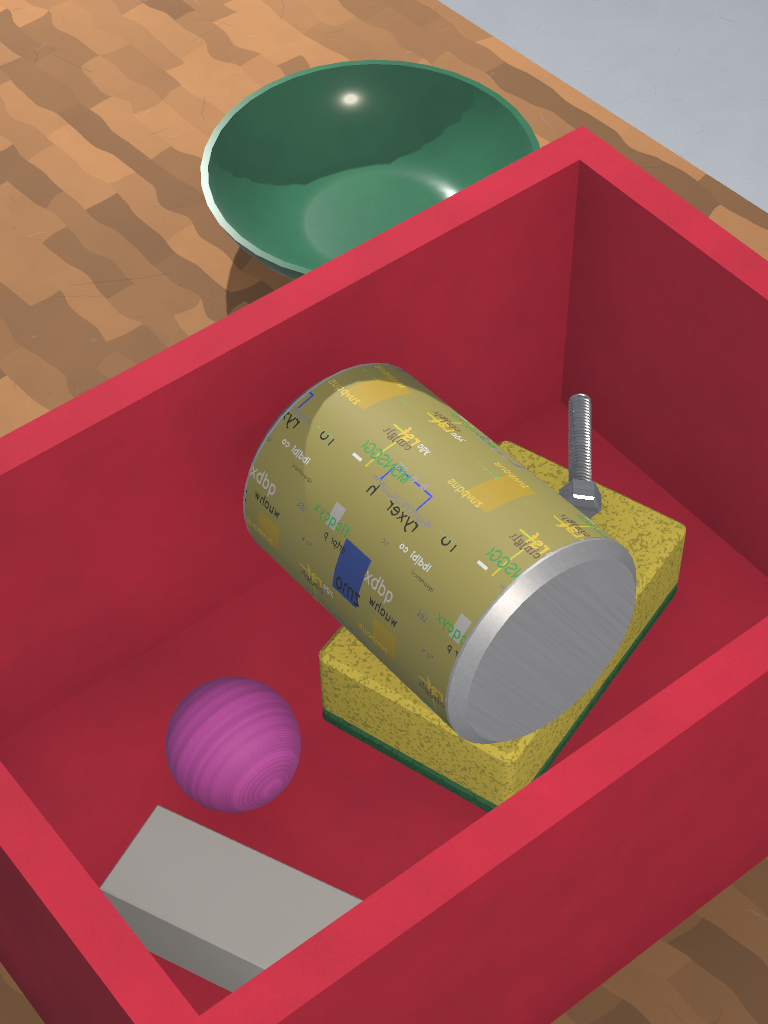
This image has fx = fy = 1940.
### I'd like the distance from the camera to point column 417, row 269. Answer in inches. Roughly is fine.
25

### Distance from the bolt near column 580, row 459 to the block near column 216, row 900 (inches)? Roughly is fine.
8

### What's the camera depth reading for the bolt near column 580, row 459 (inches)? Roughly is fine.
26

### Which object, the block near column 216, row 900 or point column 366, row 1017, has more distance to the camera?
block near column 216, row 900

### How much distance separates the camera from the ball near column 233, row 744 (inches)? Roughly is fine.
23

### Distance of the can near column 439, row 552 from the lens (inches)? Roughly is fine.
22

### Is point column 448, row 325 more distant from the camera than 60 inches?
no

